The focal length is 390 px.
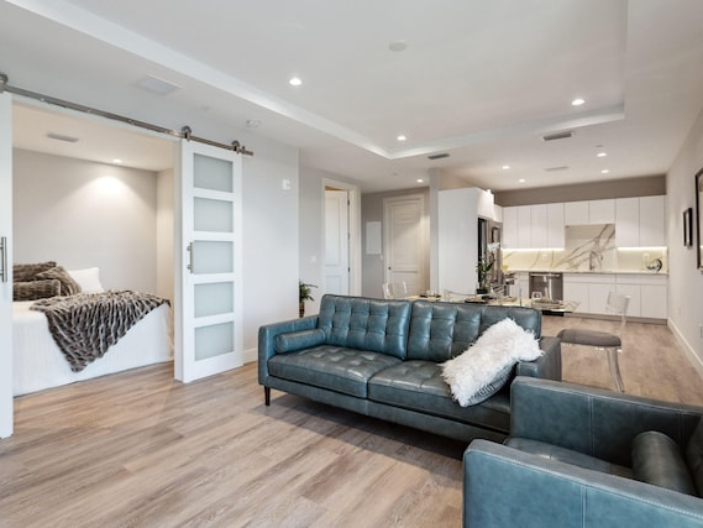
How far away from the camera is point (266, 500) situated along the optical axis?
2.00m

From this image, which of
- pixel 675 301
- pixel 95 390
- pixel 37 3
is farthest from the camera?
pixel 675 301

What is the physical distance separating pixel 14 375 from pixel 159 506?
2574 millimetres

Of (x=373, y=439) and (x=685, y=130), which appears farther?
(x=685, y=130)

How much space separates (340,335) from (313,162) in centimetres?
341

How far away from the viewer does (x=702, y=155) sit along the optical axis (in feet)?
12.8

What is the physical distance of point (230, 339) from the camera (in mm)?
4247

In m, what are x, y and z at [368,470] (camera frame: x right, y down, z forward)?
(0.10, 1.20, 2.27)

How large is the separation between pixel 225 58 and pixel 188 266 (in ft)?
6.22

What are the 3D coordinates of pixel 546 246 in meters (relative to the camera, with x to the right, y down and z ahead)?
(3.97, -0.35, 8.03)

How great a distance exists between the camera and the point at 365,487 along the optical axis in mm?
2107

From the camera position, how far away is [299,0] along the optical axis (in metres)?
2.44

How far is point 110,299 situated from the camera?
4.25 m

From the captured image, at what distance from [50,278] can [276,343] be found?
12.2 ft

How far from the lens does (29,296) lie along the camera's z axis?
468cm

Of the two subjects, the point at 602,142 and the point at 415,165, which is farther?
the point at 415,165

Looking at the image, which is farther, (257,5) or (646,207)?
(646,207)

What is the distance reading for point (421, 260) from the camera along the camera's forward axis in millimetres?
7882

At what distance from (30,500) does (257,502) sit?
3.85 ft

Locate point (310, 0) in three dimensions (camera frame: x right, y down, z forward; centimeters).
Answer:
(-26, -164, 244)

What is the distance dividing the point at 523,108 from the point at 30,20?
4238mm

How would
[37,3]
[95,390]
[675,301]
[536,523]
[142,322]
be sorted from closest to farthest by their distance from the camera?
[536,523] < [37,3] < [95,390] < [142,322] < [675,301]

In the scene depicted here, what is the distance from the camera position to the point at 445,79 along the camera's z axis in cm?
353
